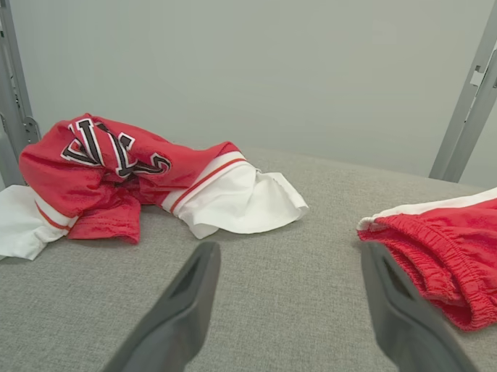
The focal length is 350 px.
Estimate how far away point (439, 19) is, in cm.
66.7
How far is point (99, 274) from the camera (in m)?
0.268
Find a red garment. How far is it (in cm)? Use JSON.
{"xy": [101, 167], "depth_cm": 29.5}
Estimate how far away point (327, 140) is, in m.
0.811
